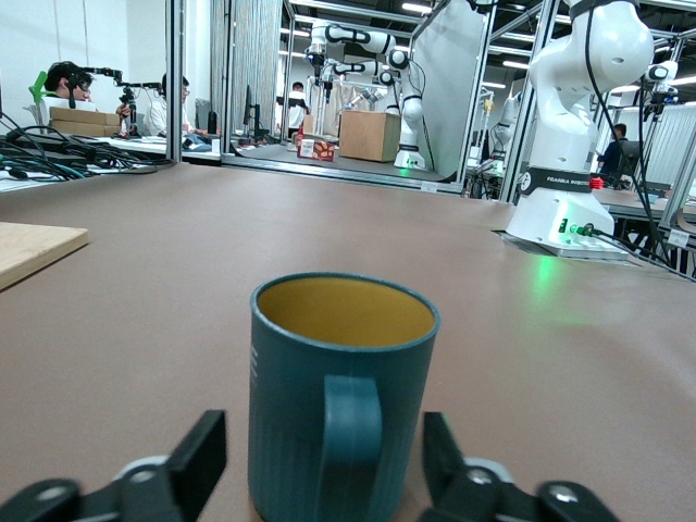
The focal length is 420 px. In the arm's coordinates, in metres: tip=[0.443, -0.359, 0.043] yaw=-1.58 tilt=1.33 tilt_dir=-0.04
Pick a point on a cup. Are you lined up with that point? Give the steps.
Cup: pixel (339, 397)
Going straight down, the gripper lands: below the image
Offset right in the image ≈ 0.004 m
Offset up in the image ≈ -0.019 m, ignoring height (the point only appears above the landing spot because of the viewpoint)
Image right, in the arm's axes = (cos(yaw), sin(yaw)) = (cos(-1.58), sin(-1.58)) = (-0.009, -1.000)
Image up, in the arm's axes = (-sin(yaw), cos(yaw)) = (1.000, -0.009)
Move = offset right × image right + offset up × image up = 0.004 × (-0.009, -1.000) + (-0.019) × (1.000, -0.009) = (-0.019, -0.004) m
New position = tip + move = (0.443, -0.359) + (-0.019, -0.004) = (0.424, -0.363) m
Length of the move = √((-0.019)² + (-0.004)²) = 0.019 m
Lined up (within 0.02 m)? 0.019 < 0.02, so yes
